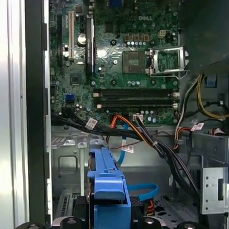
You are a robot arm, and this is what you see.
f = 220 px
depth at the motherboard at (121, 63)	42.4 cm
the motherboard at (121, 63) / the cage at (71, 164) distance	21.4 cm
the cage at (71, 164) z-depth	42.2 cm
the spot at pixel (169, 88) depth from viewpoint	43.1 cm
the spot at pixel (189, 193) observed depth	32.8 cm
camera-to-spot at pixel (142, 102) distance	42.1 cm
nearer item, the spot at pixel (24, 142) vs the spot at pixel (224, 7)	the spot at pixel (224, 7)
